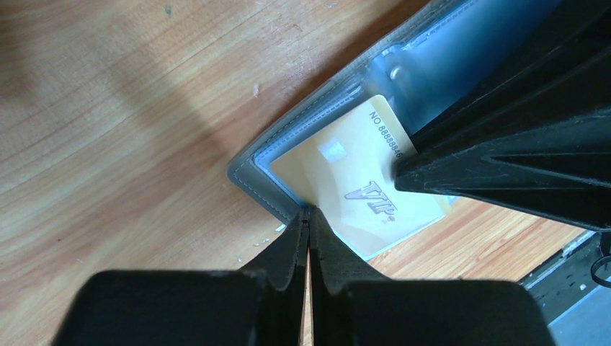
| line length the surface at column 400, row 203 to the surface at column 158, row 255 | 11.1cm |
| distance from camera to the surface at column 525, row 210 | 12.0cm |
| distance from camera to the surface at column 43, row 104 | 9.7cm |
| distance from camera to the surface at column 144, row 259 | 13.4cm |
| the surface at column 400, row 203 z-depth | 14.5cm |
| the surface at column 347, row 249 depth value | 9.4cm |
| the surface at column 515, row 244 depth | 25.0cm |
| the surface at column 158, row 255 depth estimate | 13.5cm |
